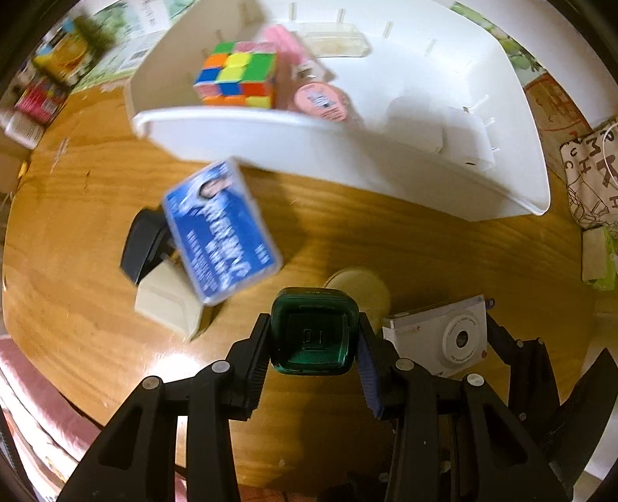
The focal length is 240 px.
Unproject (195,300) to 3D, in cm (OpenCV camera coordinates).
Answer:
(-7.7, 3.3, 14.8)

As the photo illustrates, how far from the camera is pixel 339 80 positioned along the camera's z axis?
0.194 metres

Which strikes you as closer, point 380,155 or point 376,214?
point 380,155

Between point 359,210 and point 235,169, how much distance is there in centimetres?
9.8

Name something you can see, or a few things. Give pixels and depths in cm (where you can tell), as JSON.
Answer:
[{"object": "white bin", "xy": [349, 160], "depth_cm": 13.6}, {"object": "printed cloth bag", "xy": [597, 176]}, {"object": "cream block", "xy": [168, 300], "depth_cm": 14.7}, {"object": "small dark green square bottle", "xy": [313, 333], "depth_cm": 9.6}, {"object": "wooden table", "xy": [428, 247], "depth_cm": 18.7}, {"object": "blue card box", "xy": [221, 231], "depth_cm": 14.4}]

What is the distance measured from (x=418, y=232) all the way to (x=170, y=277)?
0.645 ft

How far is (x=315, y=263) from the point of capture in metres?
0.180

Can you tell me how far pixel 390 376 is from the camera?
0.069 m

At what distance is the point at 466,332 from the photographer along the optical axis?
5.38 inches

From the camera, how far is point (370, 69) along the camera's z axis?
0.199 metres

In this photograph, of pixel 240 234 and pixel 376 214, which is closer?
pixel 240 234

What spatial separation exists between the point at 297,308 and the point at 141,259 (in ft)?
0.434

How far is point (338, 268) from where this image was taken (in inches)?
7.11

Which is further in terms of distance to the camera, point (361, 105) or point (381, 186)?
point (361, 105)

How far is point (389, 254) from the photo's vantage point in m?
0.184

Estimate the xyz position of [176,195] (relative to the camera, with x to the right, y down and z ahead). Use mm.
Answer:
(-91, -39, 145)

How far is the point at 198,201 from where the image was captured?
0.476 feet
